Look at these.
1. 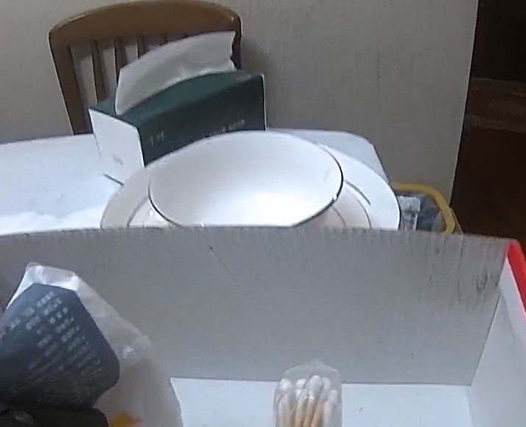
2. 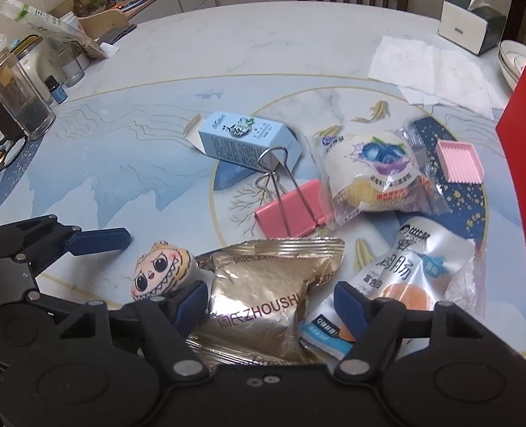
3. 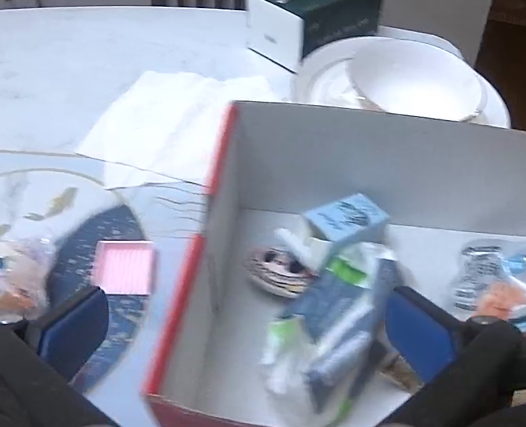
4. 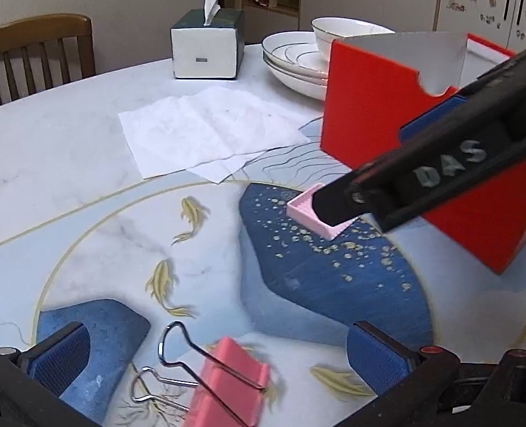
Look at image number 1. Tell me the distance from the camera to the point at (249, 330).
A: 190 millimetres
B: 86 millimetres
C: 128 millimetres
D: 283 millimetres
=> D
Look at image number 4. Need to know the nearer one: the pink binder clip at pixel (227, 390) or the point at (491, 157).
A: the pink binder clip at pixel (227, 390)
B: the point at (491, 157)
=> B
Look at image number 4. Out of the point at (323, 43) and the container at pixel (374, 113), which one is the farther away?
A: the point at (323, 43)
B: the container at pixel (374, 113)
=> A
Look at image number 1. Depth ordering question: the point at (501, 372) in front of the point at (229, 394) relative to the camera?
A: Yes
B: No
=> A
